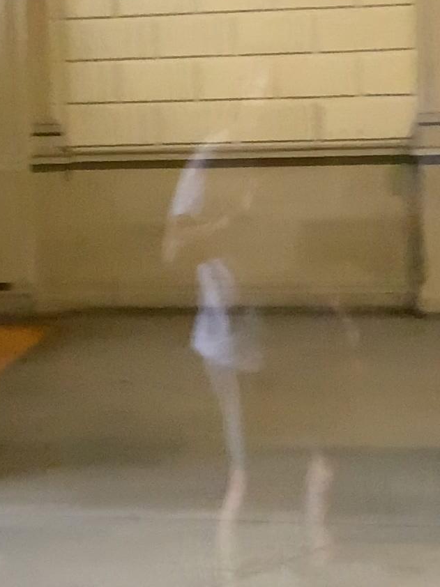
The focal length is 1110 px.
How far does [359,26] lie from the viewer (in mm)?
1397

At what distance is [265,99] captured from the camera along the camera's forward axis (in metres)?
1.41

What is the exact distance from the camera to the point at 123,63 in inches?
55.5

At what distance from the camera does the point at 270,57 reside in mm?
1405

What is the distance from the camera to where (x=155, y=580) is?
12.7 feet

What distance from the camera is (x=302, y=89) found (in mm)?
1410

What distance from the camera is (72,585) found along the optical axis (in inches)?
151

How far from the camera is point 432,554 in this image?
13.0ft

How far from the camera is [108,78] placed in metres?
1.41
